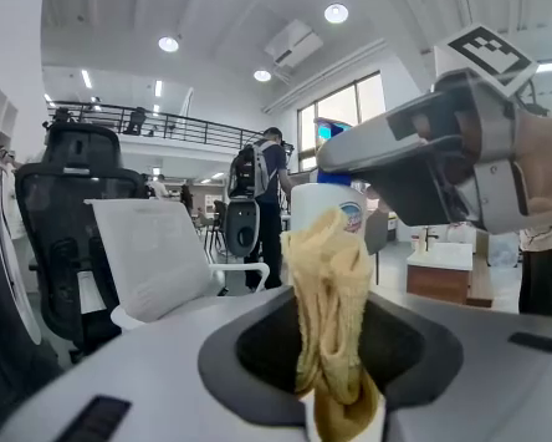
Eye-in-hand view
Q: Quick one: depth of the spot at x=302, y=142?
A: 17.6 feet.
Q: distance camera the spot at x=287, y=45
A: 11.6 feet.
Q: Please report the distance between the lens and the spot at x=369, y=77.
A: 11.3 feet.
